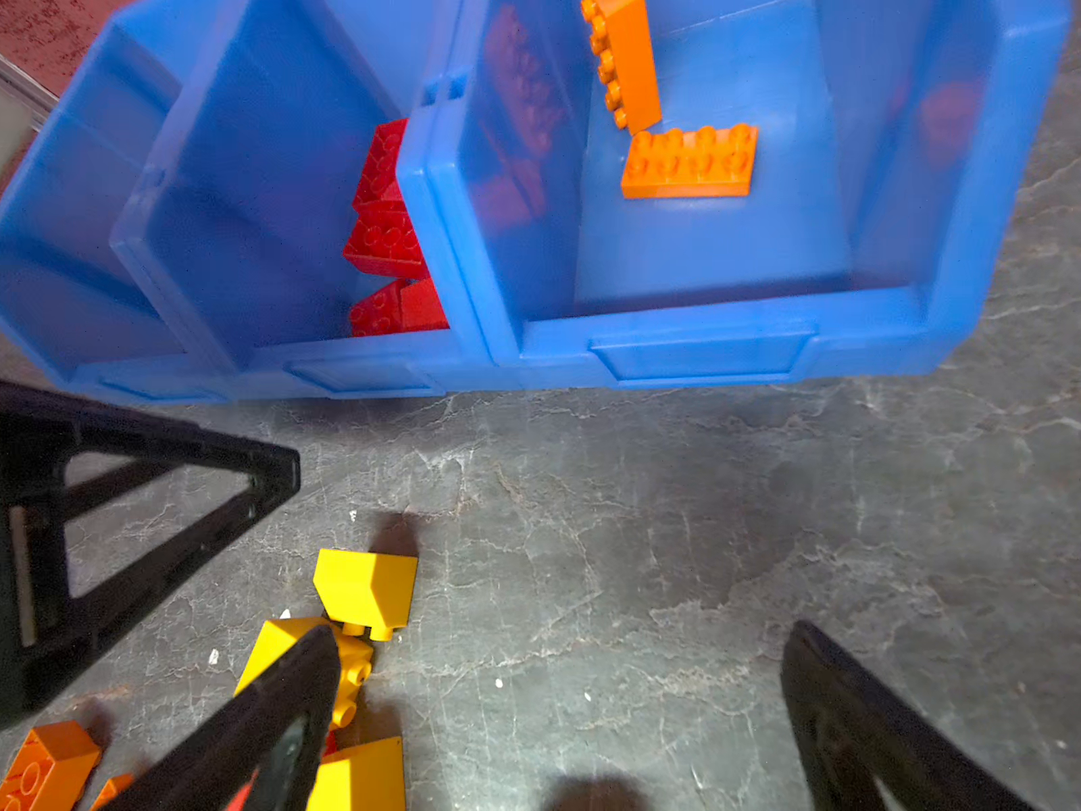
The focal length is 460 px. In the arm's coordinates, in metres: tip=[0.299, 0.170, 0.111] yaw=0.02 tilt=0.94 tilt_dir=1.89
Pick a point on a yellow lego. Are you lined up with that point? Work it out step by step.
Yellow lego: at (361, 581)
Going straight down, the gripper lands at: (644, 629)
Gap right in the image ≈ -0.113 m
Gap up in the image ≈ 0.017 m
Image right, in the arm's axes = (cos(yaw), sin(yaw)) = (cos(0.02), sin(0.02)) = (1.000, 0.020)
Image up, in the arm's axes = (-sin(yaw), cos(yaw)) = (-0.020, 1.000)
Move = gap right × image right + gap up × image up = -0.113 × (1.000, 0.020) + 0.017 × (-0.020, 1.000) = (-0.113, 0.015) m
New position = tip + move = (0.299, 0.170) + (-0.113, 0.015) = (0.186, 0.185) m
Distance to move = √((-0.113)² + 0.015²) = 0.114 m
Lined up (within 0.02 m)? 0.114 ≥ 0.02, so no
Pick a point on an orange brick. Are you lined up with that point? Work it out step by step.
Orange brick: at (632, 111)
Going straight down, the gripper lands at: (644, 629)
Gap right in the image ≈ 0.019 m (measured in the arm's xy plane; from this camera angle, the point appears left of the landing spot)
Gap up in the image ≈ 0.238 m
Image right, in the arm's axes = (cos(yaw), sin(yaw)) = (cos(0.02), sin(0.02)) = (1.000, 0.020)
Image up, in the arm's axes = (-sin(yaw), cos(yaw)) = (-0.020, 1.000)
Move = gap right × image right + gap up × image up = 0.019 × (1.000, 0.020) + 0.238 × (-0.020, 1.000) = (0.014, 0.238) m
New position = tip + move = (0.299, 0.170) + (0.014, 0.238) = (0.313, 0.408) m
Distance to move = √(0.014² + 0.238²) = 0.238 m
Lined up (within 0.02 m)? 0.238 ≥ 0.02, so no
